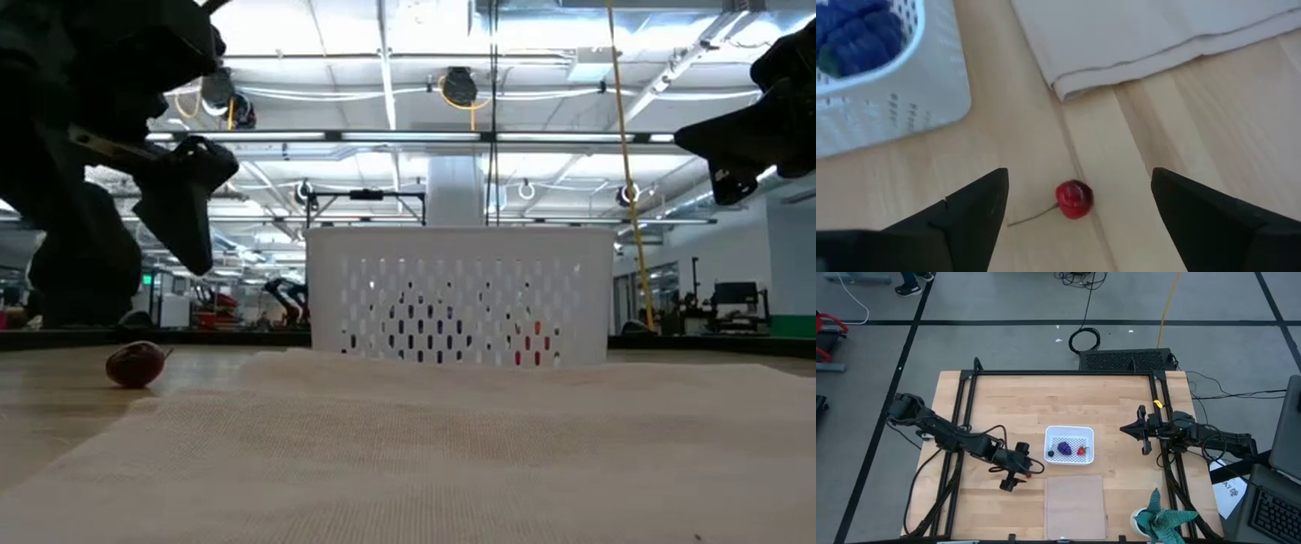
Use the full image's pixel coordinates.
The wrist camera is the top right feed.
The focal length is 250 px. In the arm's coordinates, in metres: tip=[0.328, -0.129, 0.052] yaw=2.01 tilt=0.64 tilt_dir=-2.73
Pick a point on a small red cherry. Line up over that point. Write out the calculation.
Small red cherry: at (1074, 197)
Where the gripper would land: (1075, 189)
Error right in the image ≈ 0.000 m
Error up in the image ≈ -0.005 m
Image right, in the arm's axes = (cos(yaw), sin(yaw)) = (cos(2.01), sin(2.01)) = (-0.425, 0.905)
Image up, in the arm's axes = (-sin(yaw), cos(yaw)) = (-0.905, -0.425)
Move = error right × image right + error up × image up = 0.000 × (-0.425, 0.905) + (-0.005) × (-0.905, -0.425) = (0.005, 0.002) m
Goal = tip + move = (0.328, -0.129) + (0.005, 0.002) = (0.333, -0.127) m
Distance to move = √(0.005² + 0.002²) = 0.005 m
Lined up before the move (within 0.02 m)? 0.005 < 0.02, so yes
